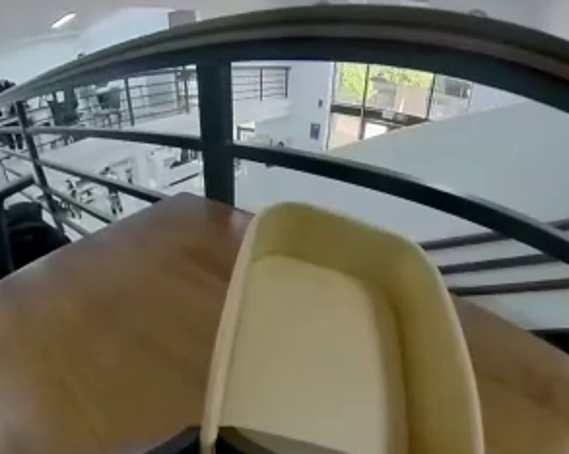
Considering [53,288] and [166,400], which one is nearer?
[166,400]

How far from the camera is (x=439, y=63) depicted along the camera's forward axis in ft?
1.10

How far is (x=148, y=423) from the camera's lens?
152 mm

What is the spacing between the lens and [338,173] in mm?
491

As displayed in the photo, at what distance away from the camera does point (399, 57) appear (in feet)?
1.17

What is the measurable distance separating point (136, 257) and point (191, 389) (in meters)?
0.19

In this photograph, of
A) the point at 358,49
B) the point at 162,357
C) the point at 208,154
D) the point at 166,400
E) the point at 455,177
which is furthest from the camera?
the point at 455,177

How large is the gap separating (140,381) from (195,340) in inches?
2.22

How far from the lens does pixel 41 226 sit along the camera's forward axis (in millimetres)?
818

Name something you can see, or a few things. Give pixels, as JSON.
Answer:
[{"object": "container", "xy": [325, 350]}]

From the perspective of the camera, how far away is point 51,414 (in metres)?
0.14

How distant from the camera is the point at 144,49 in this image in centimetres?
53.7

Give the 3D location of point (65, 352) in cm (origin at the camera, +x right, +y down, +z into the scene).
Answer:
(-18.5, 10.2, 18.8)

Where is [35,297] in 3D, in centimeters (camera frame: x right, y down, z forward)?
(-26.5, 6.7, 23.8)

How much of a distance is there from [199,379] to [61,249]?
28.4cm

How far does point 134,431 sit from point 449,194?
0.46m

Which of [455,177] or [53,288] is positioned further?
[455,177]

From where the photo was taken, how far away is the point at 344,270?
7.49 inches
